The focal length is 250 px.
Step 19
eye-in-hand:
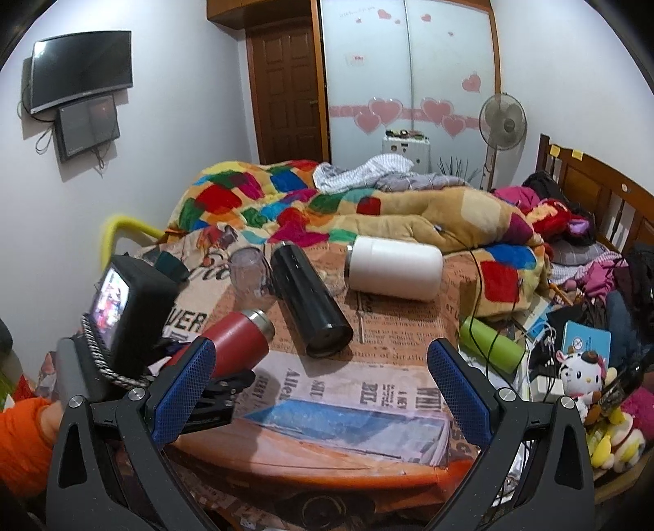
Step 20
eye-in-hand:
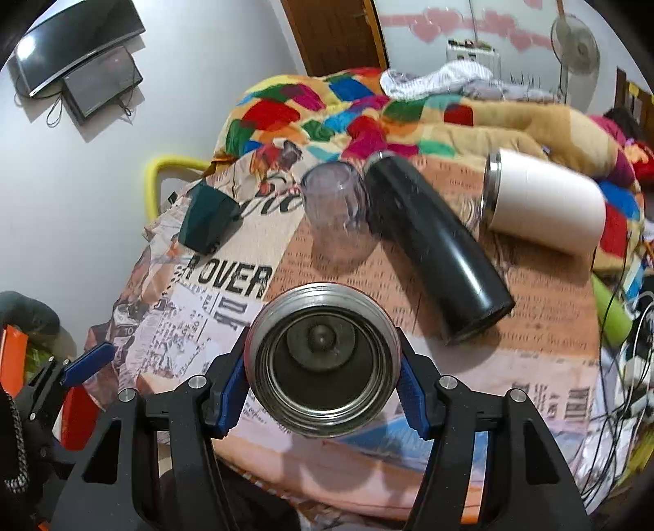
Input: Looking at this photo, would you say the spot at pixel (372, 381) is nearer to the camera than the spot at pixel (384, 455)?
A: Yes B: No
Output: A
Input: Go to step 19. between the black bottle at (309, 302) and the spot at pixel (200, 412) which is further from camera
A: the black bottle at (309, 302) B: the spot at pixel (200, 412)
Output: A
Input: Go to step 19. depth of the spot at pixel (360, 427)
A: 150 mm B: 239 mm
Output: B
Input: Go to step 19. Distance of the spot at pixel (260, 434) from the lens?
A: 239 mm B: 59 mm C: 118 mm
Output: A
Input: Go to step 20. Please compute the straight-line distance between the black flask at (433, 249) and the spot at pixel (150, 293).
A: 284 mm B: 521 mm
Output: B
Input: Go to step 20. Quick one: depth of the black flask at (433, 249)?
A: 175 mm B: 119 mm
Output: A
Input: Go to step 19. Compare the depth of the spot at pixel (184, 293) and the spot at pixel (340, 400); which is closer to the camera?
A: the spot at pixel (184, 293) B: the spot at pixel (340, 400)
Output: B
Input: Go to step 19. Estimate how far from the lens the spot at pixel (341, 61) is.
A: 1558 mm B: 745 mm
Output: A
